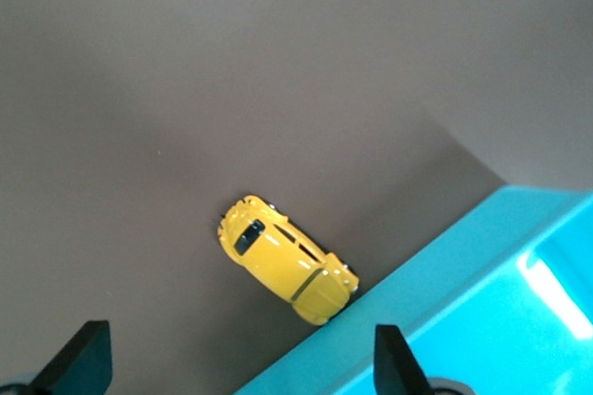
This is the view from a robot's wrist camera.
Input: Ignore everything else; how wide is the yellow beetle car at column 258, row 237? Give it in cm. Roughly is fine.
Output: 4
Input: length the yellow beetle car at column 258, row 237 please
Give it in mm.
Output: 107
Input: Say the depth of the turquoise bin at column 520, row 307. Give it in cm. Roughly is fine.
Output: 34
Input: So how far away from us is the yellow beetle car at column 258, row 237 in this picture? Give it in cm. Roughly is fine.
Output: 30
